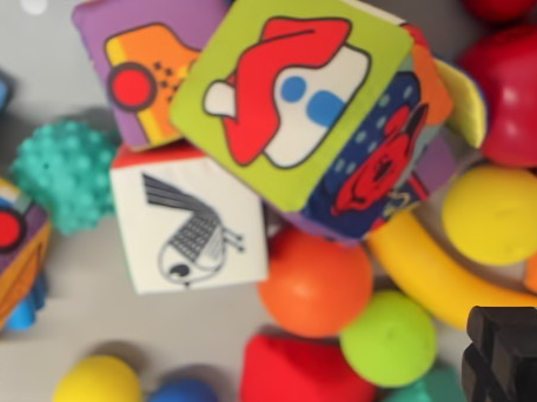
### Suppose a robot must pull the yellow ball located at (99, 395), not push it, so it ends up further off-centre in the image. Which side of the yellow ball should the gripper hold, right or left?
left

### For someone opposite the camera, to bring the yellow ball closer to the soft fabric cube located at (190, 221), should I say move it to your left or right?
left

